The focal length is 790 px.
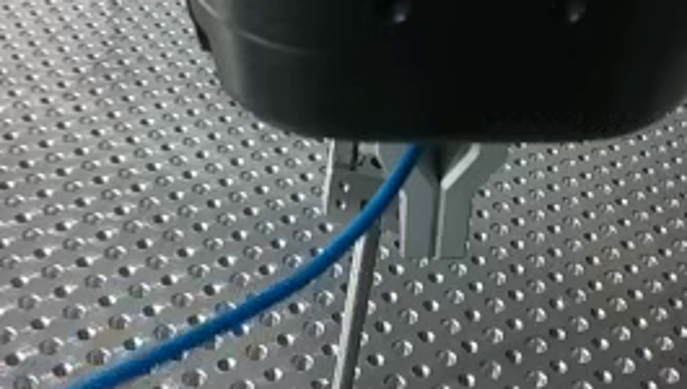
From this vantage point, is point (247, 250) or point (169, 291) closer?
point (169, 291)

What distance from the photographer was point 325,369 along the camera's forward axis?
1.088 feet

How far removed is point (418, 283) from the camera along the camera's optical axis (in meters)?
0.381

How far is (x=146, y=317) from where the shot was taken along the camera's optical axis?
34.6 cm

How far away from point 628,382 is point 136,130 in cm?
29.4

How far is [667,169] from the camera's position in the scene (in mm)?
490

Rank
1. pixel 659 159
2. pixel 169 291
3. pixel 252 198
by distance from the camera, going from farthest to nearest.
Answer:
pixel 659 159, pixel 252 198, pixel 169 291

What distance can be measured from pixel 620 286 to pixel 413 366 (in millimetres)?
127

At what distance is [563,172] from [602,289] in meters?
0.101

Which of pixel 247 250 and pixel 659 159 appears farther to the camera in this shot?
pixel 659 159

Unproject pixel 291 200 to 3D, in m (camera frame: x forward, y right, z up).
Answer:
(0.421, -0.028, -0.003)

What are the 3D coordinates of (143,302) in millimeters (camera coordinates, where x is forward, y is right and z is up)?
(351, -88, -47)

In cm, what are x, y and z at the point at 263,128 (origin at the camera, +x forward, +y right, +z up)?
(47.6, -4.8, 4.0)

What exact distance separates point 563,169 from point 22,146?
310mm

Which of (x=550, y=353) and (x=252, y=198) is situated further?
(x=252, y=198)

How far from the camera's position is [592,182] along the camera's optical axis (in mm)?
467

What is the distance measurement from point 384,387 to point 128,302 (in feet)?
0.389

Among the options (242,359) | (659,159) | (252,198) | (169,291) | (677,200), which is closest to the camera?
(242,359)

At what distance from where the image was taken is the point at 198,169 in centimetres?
43.4

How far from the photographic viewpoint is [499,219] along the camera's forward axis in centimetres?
42.8

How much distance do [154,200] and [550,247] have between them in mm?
209

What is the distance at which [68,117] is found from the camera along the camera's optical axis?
46.0 centimetres

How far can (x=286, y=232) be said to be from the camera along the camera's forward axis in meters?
0.400
